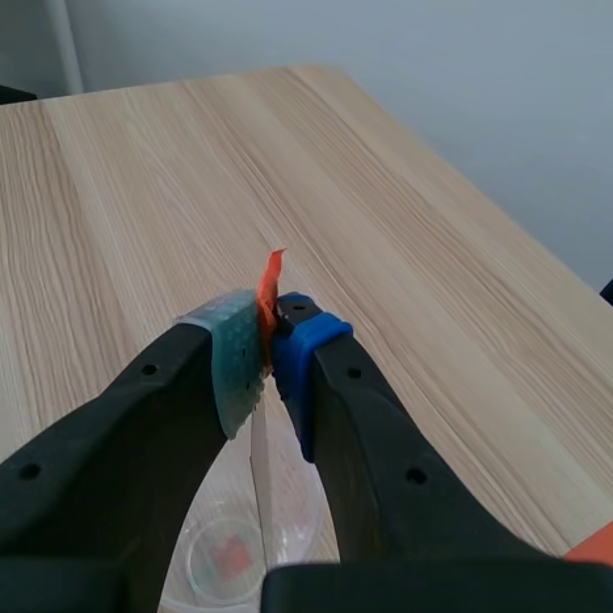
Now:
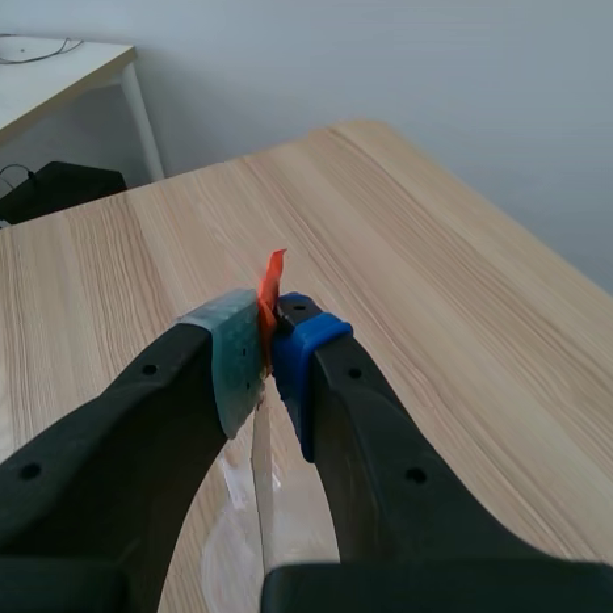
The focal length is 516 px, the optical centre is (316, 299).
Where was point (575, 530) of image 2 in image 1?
[520, 483]
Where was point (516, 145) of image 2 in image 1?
[463, 114]
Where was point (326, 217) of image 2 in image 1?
[272, 152]
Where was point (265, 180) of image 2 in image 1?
[206, 107]
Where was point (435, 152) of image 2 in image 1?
[381, 113]
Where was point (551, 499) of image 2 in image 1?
[497, 452]
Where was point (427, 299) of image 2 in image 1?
[376, 246]
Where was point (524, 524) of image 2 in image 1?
[470, 476]
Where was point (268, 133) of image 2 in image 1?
[207, 71]
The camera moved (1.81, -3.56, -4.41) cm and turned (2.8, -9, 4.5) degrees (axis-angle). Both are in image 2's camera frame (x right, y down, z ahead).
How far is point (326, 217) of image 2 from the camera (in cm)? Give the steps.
Match in image 1: (272, 152)
Lens distortion: small
Corrected for the turn = (272, 152) rotated by (-2.8, 9, -4.5) degrees = (343, 180)
Shift in y = 180 − 217 = -37 px
Pixels from centre = 180 − 299 = -119 px
Depth = (focal length × move down − pixels from centre × move ahead) / shift = (516 × (-3.56) − (-119) × (-4.41)) / (-37) = (-1836.96 − 524.79) / (-37) = -2361.75 / (-37) = 63.8 cm
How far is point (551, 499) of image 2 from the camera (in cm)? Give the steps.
Match in image 1: (497, 452)
Lens distortion: small
Corrected for the turn = (497, 452) rotated by (-2.8, 9, -4.5) degrees = (612, 473)
Shift in x = 612 − 551 = 61 px
Pixels from centre = 612 − 316 = 296 px
Depth = (focal length × move right − pixels from centre × move ahead) / shift = (516 × 1.81 − 296 × (-4.41)) / 61 = (933.96 − (-1305.36)) / 61 = 2239.32 / 61 = 36.7 cm
